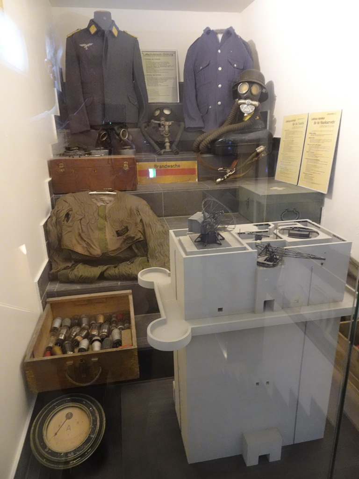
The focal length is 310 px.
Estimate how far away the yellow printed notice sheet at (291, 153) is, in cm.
138.7
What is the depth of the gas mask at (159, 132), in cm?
143.6
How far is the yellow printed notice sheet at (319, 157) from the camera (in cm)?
123.0
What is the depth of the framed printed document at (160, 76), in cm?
131.1
